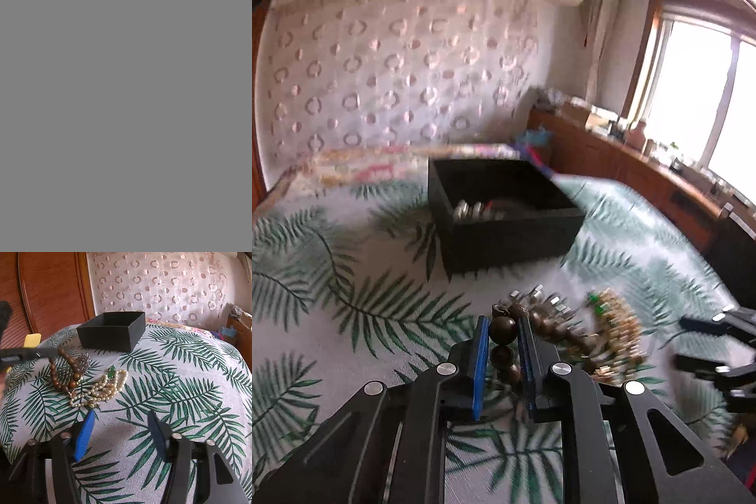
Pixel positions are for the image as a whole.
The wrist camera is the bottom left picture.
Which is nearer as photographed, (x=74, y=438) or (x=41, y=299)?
(x=74, y=438)

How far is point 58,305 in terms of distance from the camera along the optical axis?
0.83m

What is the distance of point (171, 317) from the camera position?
174.6cm

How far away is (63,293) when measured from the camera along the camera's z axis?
0.83 metres

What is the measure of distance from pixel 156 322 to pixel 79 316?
0.88 meters

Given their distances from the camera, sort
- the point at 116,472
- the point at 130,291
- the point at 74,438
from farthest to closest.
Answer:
1. the point at 130,291
2. the point at 116,472
3. the point at 74,438

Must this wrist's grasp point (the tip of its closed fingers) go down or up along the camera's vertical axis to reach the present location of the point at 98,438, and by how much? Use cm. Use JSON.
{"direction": "down", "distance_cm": 2.6}

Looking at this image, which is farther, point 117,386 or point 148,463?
point 117,386

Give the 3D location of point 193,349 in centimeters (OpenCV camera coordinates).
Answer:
(15.3, -6.4, 23.5)

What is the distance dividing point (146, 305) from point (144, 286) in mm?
367

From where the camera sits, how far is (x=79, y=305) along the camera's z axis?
42.96 inches

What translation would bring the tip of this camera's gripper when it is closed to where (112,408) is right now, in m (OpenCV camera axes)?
(-0.014, -0.003, 0.020)

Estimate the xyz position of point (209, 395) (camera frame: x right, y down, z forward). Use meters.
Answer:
(0.124, 0.024, 0.144)

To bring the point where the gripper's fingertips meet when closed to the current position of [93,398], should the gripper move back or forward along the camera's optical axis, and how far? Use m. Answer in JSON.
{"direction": "forward", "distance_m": 0.032}

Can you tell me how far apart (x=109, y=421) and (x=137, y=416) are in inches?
1.33

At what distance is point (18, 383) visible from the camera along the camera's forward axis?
0.20 meters

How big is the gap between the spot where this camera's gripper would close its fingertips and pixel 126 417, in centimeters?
1.1

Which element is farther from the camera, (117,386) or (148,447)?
(117,386)

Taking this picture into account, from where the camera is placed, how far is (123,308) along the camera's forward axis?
1.93 metres

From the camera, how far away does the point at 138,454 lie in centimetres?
10.2

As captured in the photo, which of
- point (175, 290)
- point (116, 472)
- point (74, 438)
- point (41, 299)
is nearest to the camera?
point (74, 438)

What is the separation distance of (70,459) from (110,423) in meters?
0.08

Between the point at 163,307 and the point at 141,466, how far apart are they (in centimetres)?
213.0

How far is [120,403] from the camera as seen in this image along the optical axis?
5.97 inches

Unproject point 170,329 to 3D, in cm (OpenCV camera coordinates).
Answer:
(13.7, -14.8, 32.3)

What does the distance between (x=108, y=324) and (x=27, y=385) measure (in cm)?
27.3

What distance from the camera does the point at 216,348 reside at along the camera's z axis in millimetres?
239
